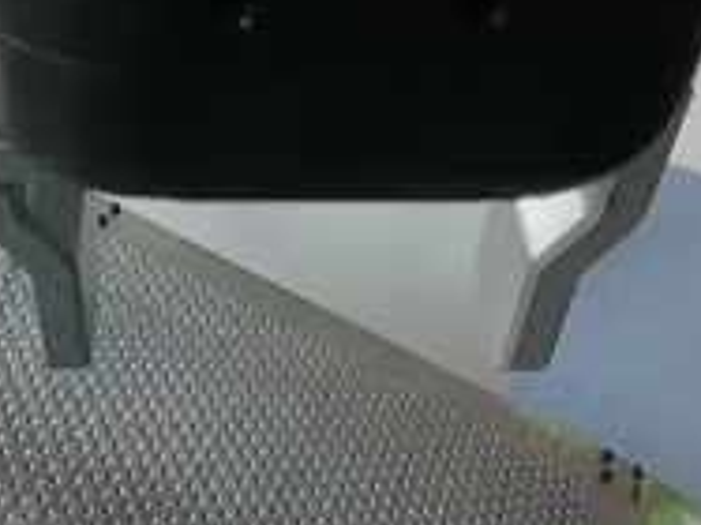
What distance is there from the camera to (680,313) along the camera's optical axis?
4.339ft

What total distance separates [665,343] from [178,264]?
0.564 m

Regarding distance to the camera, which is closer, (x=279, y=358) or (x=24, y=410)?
(x=24, y=410)

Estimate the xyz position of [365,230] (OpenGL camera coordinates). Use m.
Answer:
(0.018, 0.040, -1.442)

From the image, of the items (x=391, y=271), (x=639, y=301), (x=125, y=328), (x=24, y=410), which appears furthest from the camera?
(x=391, y=271)

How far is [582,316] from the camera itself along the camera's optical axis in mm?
1296

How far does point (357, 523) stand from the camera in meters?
0.843

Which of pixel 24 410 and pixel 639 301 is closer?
pixel 24 410

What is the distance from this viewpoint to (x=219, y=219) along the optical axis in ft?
4.861

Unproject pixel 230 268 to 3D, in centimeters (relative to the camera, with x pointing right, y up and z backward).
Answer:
(-11.2, -0.5, -106.5)

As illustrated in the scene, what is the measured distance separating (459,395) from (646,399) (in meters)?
0.279

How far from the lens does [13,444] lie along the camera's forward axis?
0.758 metres

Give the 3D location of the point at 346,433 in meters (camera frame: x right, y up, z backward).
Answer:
(-0.003, -0.138, -0.926)

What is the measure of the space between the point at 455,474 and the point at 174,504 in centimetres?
26.4

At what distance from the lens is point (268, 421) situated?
896 mm

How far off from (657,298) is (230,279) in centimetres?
53.4

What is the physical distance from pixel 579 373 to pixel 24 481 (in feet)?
2.222

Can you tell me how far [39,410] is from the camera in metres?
0.796

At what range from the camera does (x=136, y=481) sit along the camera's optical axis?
0.779 m

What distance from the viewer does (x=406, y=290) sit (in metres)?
1.461

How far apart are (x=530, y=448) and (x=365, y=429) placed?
0.165 m

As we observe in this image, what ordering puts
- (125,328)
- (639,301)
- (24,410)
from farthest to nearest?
(639,301)
(125,328)
(24,410)
